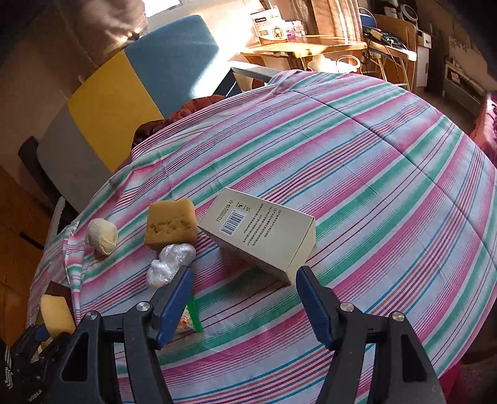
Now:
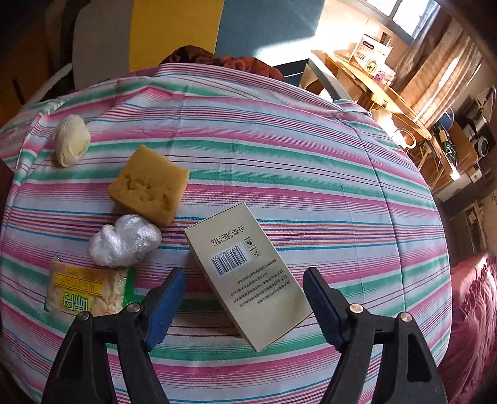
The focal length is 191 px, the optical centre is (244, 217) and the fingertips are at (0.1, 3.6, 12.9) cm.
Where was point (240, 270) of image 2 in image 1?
[242, 224]
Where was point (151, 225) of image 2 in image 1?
[182, 243]
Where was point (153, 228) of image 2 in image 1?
[184, 244]
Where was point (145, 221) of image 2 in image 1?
[178, 244]
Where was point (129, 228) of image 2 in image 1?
[168, 252]
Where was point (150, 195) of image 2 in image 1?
[172, 227]
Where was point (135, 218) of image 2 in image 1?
[170, 245]
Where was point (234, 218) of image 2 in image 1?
[224, 199]
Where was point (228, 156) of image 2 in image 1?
[212, 175]
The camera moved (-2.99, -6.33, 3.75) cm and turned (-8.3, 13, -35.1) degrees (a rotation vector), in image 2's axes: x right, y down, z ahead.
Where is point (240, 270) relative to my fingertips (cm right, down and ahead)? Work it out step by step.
Same point in image 1: (242, 224)
Lens distortion: small
Without the rotation = (242, 224) rotated by (8.3, -13, 35.1) degrees = (205, 182)
Disparity in y = 182 - 270 = -88 px
Pixels from centre = 182 - 217 = -35 px
Depth = (focal length · move down - pixels from centre · move ahead) / disparity = (191 · (-6.33) - (-35) · 3.75) / (-88) = (-1209.03 - (-131.25)) / (-88) = -1077.78 / (-88) = 12.2 cm
Right of the camera = (x - centre x) · depth / focal length = (240 - 244) · 12.2 / 191 = -0.3 cm
Down from the camera = (y - centre y) · depth / focal length = (270 - 217) · 12.2 / 191 = 3.4 cm
From the fingertips = (right, down, depth) - fingertips = (-0.3, 3.4, 12.2) - (0.1, 3.6, 12.9) = (-0.4, -0.2, -0.7) cm
Between the fingers? yes
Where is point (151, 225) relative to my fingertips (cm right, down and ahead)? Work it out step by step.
Same point in image 1: (182, 243)
Lens distortion: small
Without the rotation = (182, 243) rotated by (8.3, -13, 35.1) degrees = (136, 159)
Disparity in y = 159 - 225 = -66 px
Pixels from centre = 159 - 217 = -58 px
Depth = (focal length · move down - pixels from centre · move ahead) / disparity = (191 · (-6.33) - (-58) · 3.75) / (-66) = (-1209.03 - (-217.5)) / (-66) = -991.53 / (-66) = 15.0 cm
Right of the camera ≈ -8.0 cm
Down from the camera ≈ 0.7 cm
From the fingertips = (right, down, depth) - fingertips = (-8.0, 0.7, 15.0) - (0.1, 3.6, 12.9) = (-8.1, -2.9, 2.1) cm
Between the fingers? no
